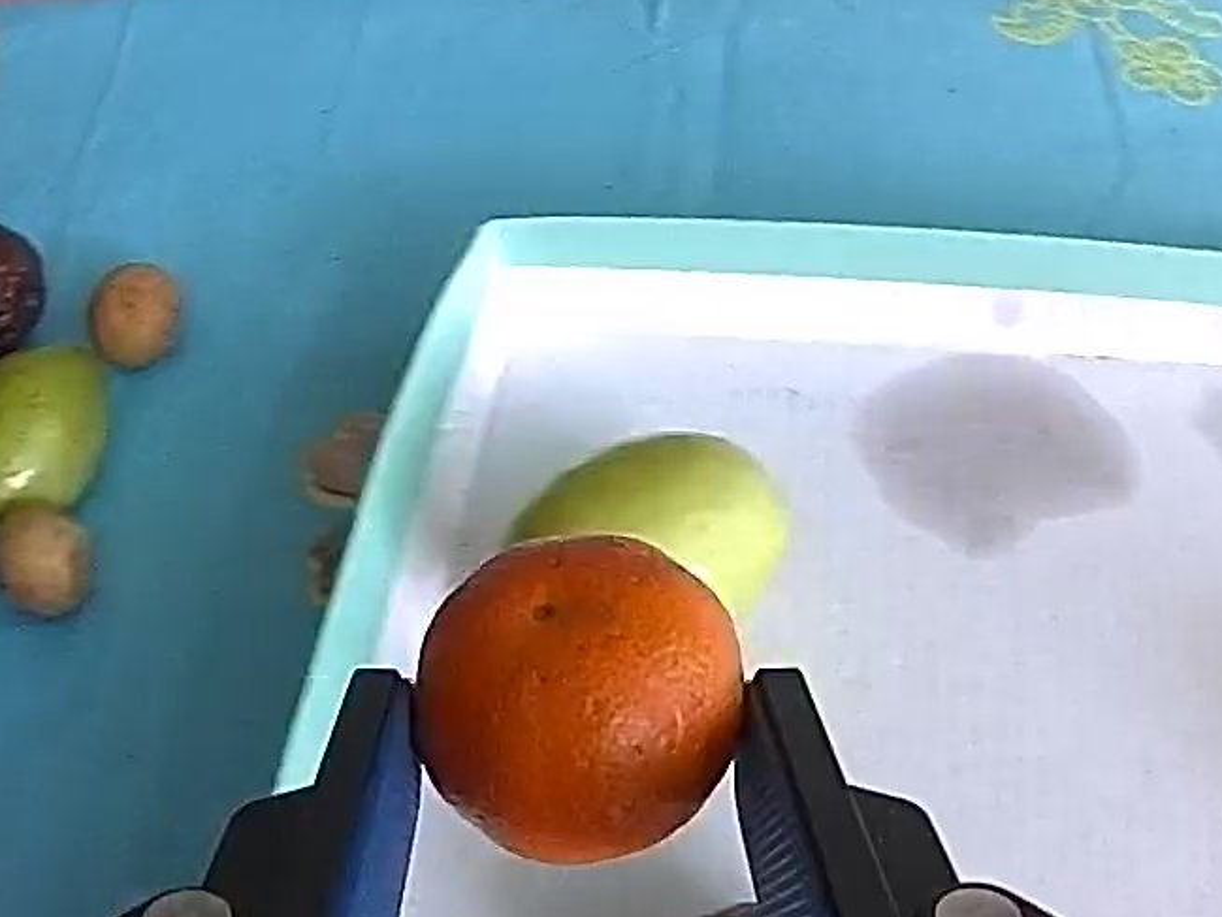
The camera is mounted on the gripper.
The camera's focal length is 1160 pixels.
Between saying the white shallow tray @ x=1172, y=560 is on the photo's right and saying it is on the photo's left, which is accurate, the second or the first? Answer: the first
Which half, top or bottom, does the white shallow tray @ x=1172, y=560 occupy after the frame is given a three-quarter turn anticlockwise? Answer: bottom
